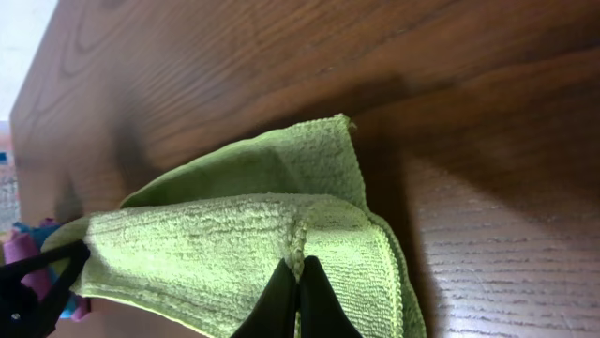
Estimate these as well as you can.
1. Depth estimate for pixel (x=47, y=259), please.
Its depth is about 25.3 cm.
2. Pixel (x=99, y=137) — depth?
Looks like 36.4 cm.
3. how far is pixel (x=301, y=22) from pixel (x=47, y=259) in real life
27.8 cm
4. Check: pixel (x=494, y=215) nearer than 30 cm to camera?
Yes
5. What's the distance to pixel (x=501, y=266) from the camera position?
Maybe 11.3 cm.
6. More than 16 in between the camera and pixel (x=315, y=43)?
No
